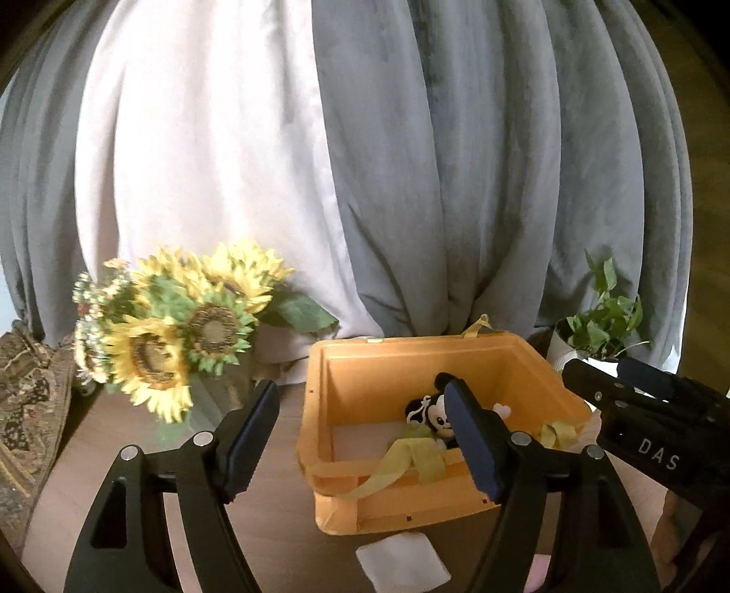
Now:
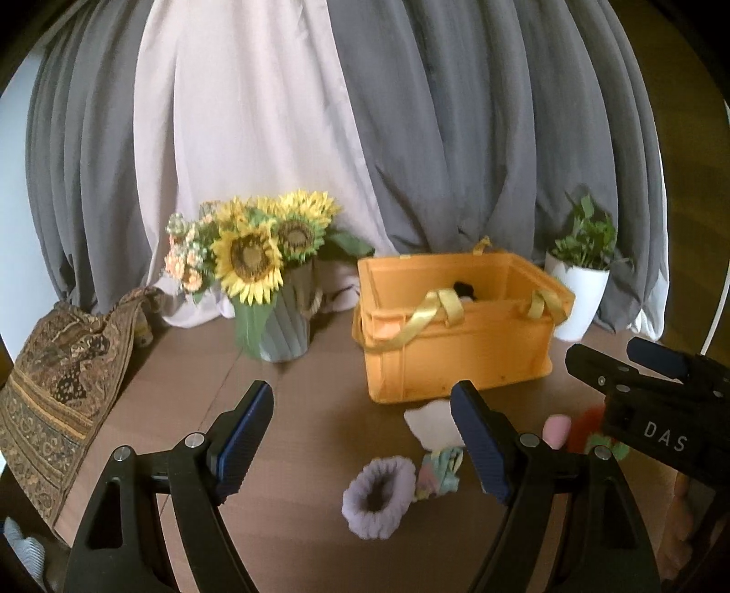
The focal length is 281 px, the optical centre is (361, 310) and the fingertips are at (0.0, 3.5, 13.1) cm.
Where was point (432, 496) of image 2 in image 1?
out of view
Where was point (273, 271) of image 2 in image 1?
[179, 386]
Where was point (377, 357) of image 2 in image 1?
[326, 498]
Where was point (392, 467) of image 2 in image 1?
out of view
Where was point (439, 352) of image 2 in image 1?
[405, 496]
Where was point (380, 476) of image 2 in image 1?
out of view
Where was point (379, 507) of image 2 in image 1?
out of view
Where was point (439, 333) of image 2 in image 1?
[408, 485]
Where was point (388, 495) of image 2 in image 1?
out of view
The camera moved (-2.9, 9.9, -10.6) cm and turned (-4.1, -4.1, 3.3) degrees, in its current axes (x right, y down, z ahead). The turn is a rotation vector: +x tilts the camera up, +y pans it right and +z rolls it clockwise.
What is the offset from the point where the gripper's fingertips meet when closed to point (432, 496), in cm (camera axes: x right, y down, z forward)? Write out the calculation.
Match in image 1: out of view, so can't triangulate
Depth ≈ 22.2 cm
Right of the camera ≈ 6.9 cm
Down from the camera ≈ 18.1 cm
From the fingertips = (right, down, depth) - fingertips = (6.9, 18.1, 22.2) - (0.0, 3.5, 13.1) = (6.9, 14.6, 9.1) cm
Between the fingers? no
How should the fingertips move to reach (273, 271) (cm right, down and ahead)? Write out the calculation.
Match in image 1: (179, 386)
Lens distortion: too large to triangulate
Depth ≈ 31.0 cm
Right of the camera ≈ -10.1 cm
Down from the camera ≈ -4.5 cm
From the fingertips = (right, down, depth) - fingertips = (-10.1, -4.5, 31.0) - (0.0, 3.5, 13.1) = (-10.1, -8.0, 17.9) cm
Between the fingers? no
